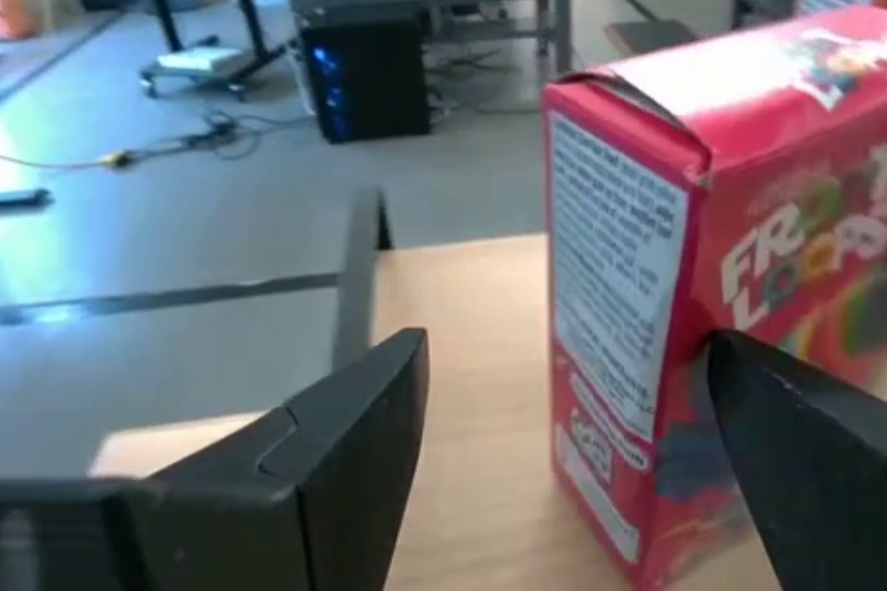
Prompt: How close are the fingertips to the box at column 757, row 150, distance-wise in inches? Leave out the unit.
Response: 1.8

